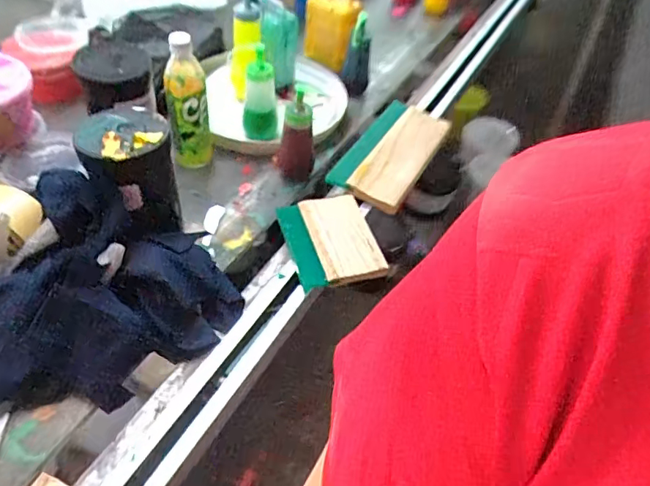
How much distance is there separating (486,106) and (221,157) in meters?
1.045

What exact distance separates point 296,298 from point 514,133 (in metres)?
1.528

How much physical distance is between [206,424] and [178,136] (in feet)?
1.414

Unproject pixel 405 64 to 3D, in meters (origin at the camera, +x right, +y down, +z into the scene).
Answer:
(0.189, -0.418, 1.189)

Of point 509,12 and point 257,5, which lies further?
point 509,12

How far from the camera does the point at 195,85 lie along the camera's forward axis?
717 millimetres

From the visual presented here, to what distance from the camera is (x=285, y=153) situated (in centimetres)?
80.3

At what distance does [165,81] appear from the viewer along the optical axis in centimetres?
73.8

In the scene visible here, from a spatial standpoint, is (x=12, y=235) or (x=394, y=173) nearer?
(x=12, y=235)

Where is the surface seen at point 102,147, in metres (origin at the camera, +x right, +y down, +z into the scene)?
(-0.253, -0.108, 0.580)

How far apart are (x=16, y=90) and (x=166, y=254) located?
29.5 centimetres

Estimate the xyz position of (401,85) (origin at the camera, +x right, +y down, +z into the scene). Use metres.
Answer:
(0.190, -0.392, 1.260)

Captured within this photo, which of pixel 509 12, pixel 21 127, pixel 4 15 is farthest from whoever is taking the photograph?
pixel 509 12

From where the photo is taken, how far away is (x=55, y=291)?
57.5 cm

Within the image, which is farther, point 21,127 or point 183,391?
point 21,127

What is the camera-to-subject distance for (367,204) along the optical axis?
0.765m

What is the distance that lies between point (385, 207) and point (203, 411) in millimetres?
384

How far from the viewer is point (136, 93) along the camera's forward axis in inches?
28.62

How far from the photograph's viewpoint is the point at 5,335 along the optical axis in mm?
555

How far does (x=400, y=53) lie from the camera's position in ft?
3.762

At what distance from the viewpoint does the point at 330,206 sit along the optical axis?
72.8cm

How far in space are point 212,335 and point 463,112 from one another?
1.179 metres

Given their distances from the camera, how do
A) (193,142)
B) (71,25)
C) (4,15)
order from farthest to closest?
(4,15), (71,25), (193,142)
